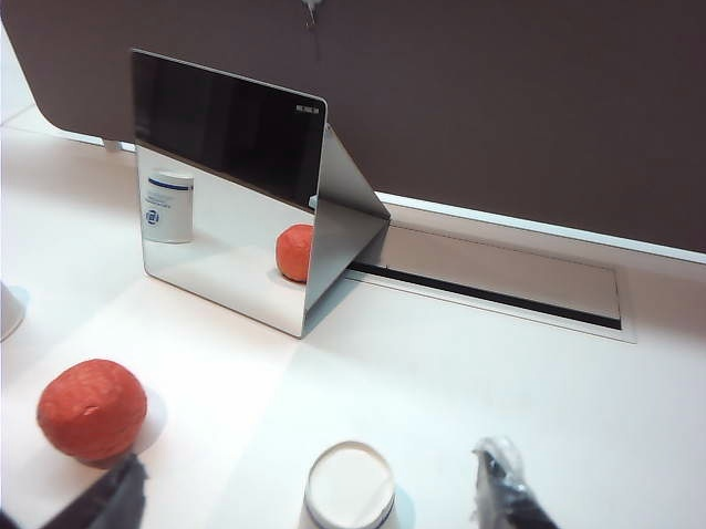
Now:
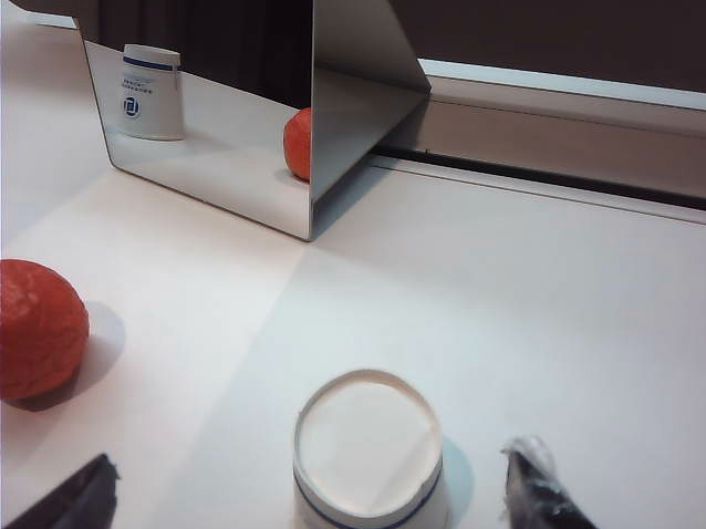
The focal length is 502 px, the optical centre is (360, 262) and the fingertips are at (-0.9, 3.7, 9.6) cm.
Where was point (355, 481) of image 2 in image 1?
[344, 509]
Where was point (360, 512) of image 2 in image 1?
[346, 526]
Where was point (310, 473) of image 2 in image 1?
[317, 504]
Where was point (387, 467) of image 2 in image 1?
[362, 501]
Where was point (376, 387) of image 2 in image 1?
[356, 453]
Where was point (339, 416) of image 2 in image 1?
[334, 471]
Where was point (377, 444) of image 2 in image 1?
[356, 487]
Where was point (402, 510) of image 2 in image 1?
[370, 526]
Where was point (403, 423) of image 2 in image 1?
[371, 475]
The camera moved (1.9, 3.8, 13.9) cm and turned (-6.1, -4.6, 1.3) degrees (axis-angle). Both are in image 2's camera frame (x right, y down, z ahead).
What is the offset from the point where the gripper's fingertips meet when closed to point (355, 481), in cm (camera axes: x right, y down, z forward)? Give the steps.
Same point in image 1: (344, 509)
Lens distortion: small, but the parallax is too slight for a reliable depth
Depth ≈ 17.0 cm
Right of the camera = (x - centre x) · depth / focal length = (355 - 360) · 17.0 / 502 = -0.2 cm
Down from the camera = (y - centre y) · depth / focal length = (481 - 262) · 17.0 / 502 = 7.4 cm
Offset = (right, down, depth) - fingertips = (-0.2, 7.4, 17.0) - (-0.9, 3.7, 9.6) = (0.7, 3.7, 7.4) cm
Between the fingers? no
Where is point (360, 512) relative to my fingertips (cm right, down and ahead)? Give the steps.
Same point in image 1: (346, 526)
Lens distortion: small
Without the rotation = (346, 526) rotated by (6.1, 4.6, -1.3) degrees = (391, 461)
Parallax in y = 461 - 512 = -51 px
Pixels from centre = 461 - 262 = 199 px
Depth = (focal length · move down - pixels from centre · move ahead) / parallax = (502 · 3.8 - 199 · 13.9) / (-51) = (1907.6 - 2766.1) / (-51) = -858.5 / (-51) = 16.8 cm
Right of the camera = (x - centre x) · depth / focal length = (360 - 360) · 16.8 / 502 = 0.0 cm
Down from the camera = (y - centre y) · depth / focal length = (512 - 262) · 16.8 / 502 = 8.4 cm
Offset = (right, down, depth) - fingertips = (0.0, 8.4, 16.8) - (-0.9, 3.7, 9.6) = (0.9, 4.7, 7.2) cm
Between the fingers? no
